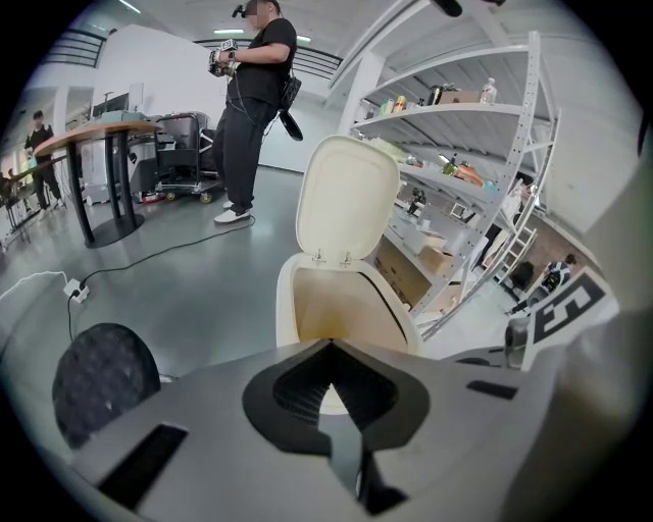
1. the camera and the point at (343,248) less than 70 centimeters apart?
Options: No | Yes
Yes
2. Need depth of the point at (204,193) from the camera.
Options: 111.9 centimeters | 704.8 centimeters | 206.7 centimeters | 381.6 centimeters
111.9 centimeters
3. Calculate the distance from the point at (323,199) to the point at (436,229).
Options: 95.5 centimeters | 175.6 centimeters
95.5 centimeters
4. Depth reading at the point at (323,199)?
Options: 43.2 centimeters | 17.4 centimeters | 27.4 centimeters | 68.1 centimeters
27.4 centimeters
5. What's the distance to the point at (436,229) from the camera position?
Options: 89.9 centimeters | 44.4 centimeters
89.9 centimeters
